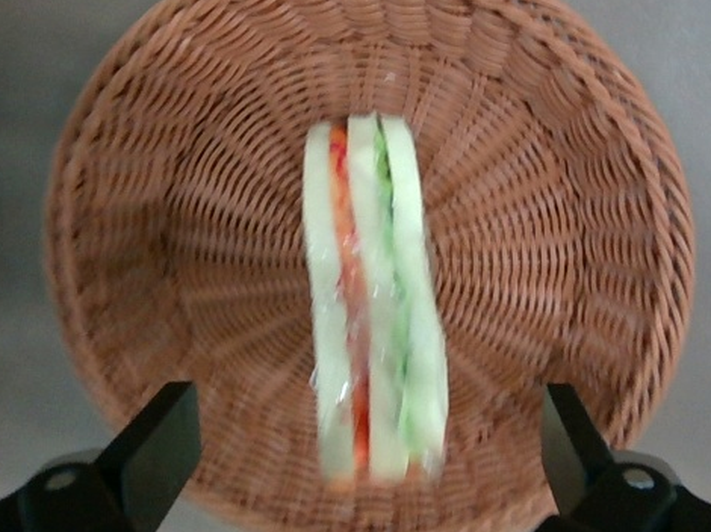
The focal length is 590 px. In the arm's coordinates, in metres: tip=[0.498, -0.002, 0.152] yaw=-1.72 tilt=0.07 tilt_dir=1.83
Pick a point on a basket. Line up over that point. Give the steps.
Basket: at (557, 203)
Where the gripper would land: (395, 314)
Error right in the picture ≈ 0.073 m
Error up in the picture ≈ 0.026 m
Picture right, in the arm's axes = (cos(yaw), sin(yaw)) = (cos(-1.72), sin(-1.72)) = (-0.149, -0.989)
Picture up, in the arm's axes = (-sin(yaw), cos(yaw)) = (0.989, -0.149)
Move = error right × picture right + error up × picture up = 0.073 × (-0.149, -0.989) + 0.026 × (0.989, -0.149) = (0.015, -0.076) m
Goal = tip + move = (0.498, -0.002) + (0.015, -0.076) = (0.513, -0.078) m
Distance to move = √(0.015² + (-0.076)²) = 0.077 m
Already lined up (within 0.02 m)? 0.077 ≥ 0.02, so no
